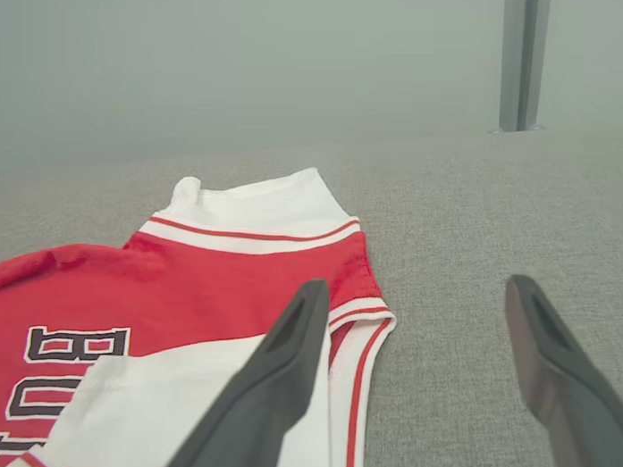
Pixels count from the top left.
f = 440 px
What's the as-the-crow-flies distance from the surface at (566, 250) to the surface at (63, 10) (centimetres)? 80.7 centimetres
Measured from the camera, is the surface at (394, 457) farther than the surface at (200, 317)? no
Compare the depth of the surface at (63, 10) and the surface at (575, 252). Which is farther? the surface at (63, 10)
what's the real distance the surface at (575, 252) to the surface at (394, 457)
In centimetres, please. 17.6 centimetres
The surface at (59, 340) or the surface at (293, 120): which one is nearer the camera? the surface at (59, 340)
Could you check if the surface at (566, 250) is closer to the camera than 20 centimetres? no
